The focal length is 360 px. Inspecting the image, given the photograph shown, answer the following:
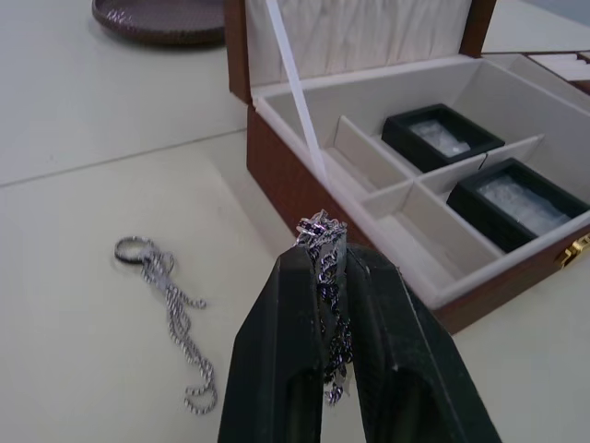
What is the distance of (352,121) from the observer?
0.932ft

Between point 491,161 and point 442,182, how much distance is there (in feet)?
0.167

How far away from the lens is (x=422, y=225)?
0.773ft

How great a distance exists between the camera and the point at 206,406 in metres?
0.159

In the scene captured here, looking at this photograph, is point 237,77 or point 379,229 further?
point 237,77

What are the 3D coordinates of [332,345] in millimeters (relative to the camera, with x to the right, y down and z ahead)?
(9, 29, 86)

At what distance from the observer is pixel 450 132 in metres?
0.309

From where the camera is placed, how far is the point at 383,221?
0.777 feet

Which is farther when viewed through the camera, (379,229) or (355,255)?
(379,229)

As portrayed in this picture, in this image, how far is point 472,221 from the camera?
24.9 cm

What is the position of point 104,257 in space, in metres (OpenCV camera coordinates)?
(-0.112, 0.022, 0.213)

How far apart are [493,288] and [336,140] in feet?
0.540

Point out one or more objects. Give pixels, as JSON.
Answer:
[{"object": "silver chain", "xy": [324, 277]}]

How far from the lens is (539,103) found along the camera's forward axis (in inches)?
11.24

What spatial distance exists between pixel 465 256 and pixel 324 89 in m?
0.143

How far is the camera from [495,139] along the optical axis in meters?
0.289

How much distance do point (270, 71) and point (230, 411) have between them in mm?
235

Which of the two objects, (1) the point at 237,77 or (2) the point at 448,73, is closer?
(1) the point at 237,77
